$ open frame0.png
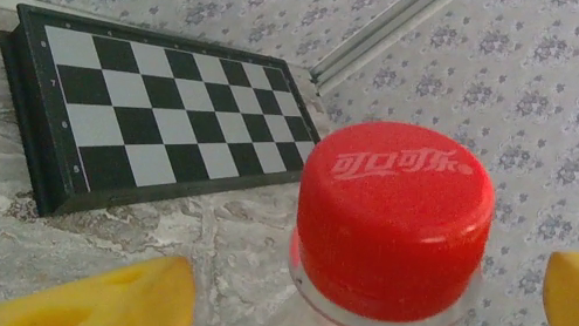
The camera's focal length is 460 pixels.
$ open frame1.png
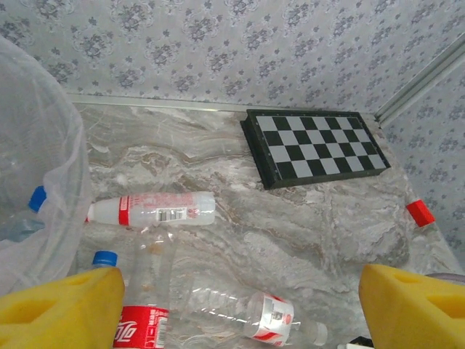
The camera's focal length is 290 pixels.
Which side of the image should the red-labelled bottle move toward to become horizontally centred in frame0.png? Left.
